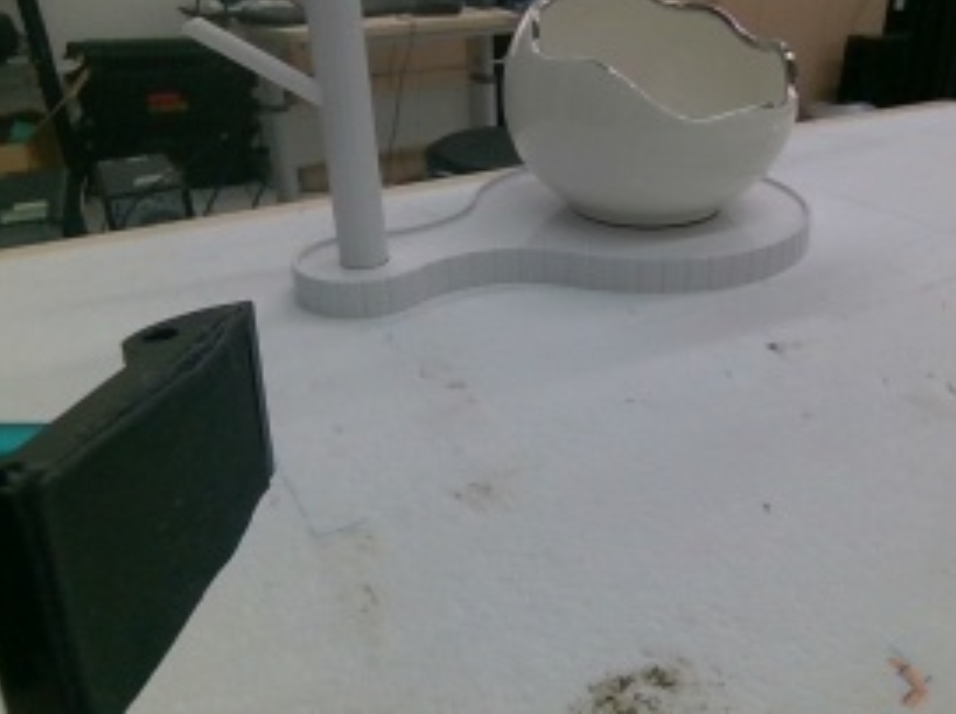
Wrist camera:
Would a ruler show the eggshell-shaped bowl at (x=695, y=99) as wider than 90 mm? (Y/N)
Y
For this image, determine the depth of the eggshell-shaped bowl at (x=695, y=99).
around 0.390 m
